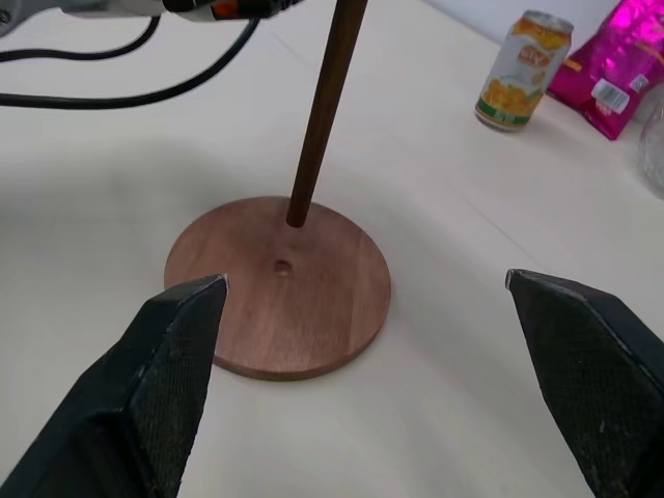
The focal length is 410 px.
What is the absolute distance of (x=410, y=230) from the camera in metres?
0.319

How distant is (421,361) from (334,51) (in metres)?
0.173

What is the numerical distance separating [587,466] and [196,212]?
0.889 ft

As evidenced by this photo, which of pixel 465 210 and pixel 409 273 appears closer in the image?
pixel 409 273

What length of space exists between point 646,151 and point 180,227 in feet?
1.686

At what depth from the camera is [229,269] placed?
0.822 ft

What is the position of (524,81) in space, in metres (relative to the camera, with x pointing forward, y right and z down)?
(0.431, 0.210, -0.175)

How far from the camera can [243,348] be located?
21.7 cm

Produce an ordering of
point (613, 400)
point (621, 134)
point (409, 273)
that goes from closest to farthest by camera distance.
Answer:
point (613, 400)
point (409, 273)
point (621, 134)

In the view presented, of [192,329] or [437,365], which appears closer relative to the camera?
[192,329]

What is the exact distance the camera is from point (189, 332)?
0.249 feet

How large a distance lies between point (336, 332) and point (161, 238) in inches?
5.28

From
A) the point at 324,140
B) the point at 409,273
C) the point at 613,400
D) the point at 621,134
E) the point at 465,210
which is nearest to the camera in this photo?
the point at 613,400

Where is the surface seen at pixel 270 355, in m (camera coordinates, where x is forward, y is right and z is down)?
(0.217, -0.029, 0.057)

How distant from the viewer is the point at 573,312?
0.246 ft

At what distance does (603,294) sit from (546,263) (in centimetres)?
27.8

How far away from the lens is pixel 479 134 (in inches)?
17.99

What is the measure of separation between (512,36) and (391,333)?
1.188ft

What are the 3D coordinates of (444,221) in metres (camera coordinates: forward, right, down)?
(0.335, 0.097, -0.021)

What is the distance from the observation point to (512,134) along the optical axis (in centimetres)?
47.0

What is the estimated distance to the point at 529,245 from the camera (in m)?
0.335

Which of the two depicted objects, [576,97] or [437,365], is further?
[576,97]

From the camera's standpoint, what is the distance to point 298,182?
0.741ft
